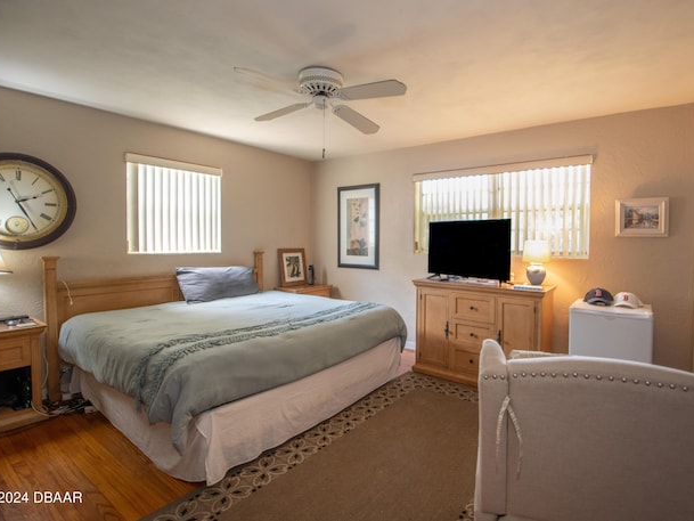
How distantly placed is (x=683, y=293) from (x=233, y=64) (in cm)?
398

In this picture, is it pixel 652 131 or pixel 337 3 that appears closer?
pixel 337 3

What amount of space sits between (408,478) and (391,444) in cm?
36

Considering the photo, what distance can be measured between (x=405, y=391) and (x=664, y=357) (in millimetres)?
2271

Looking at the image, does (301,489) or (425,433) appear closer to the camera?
(301,489)

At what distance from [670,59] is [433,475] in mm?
2982

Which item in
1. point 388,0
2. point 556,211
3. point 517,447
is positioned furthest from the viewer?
point 556,211

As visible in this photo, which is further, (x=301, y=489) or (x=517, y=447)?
(x=301, y=489)

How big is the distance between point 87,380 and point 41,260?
1069 mm

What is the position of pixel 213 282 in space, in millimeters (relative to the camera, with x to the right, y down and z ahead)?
(-1427, 232, 3962)

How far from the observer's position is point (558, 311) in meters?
3.67

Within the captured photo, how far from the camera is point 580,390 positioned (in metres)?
1.10

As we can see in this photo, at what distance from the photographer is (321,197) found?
5.55m

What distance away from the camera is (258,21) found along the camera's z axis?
199 centimetres

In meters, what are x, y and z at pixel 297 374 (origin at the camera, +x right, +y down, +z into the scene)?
(-0.33, 0.77, 2.49)

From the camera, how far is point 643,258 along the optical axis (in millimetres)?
3251

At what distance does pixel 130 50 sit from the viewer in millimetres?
2311

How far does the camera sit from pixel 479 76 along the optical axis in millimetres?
2616

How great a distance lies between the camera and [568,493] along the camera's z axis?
3.70ft

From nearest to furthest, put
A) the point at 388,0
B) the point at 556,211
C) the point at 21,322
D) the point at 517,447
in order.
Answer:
the point at 517,447
the point at 388,0
the point at 21,322
the point at 556,211

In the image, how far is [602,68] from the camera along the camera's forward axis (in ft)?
8.09

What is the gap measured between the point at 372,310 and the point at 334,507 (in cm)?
173

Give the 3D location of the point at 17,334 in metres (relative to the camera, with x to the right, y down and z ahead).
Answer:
(-2.37, 0.53, 2.67)
